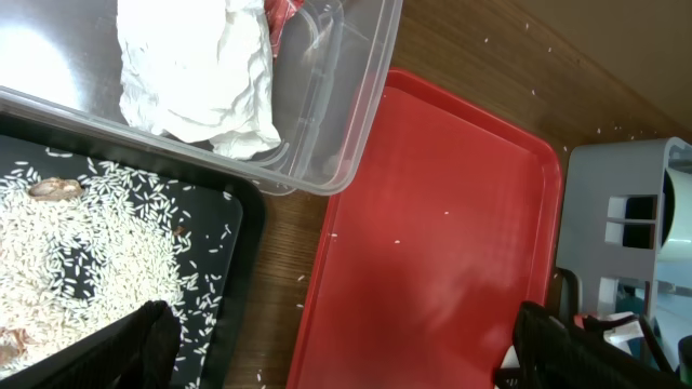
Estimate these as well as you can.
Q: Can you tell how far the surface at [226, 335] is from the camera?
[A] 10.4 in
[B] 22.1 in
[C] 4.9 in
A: A
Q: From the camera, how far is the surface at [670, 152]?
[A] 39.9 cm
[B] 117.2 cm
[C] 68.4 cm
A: A
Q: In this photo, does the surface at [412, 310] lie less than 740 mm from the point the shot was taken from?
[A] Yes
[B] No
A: A
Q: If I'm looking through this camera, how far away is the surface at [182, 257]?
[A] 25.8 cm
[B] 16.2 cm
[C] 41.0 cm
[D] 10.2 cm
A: A
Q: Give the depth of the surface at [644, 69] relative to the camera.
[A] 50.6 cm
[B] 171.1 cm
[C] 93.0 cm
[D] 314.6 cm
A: A
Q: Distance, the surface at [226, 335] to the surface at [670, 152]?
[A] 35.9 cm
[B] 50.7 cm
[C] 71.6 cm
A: B
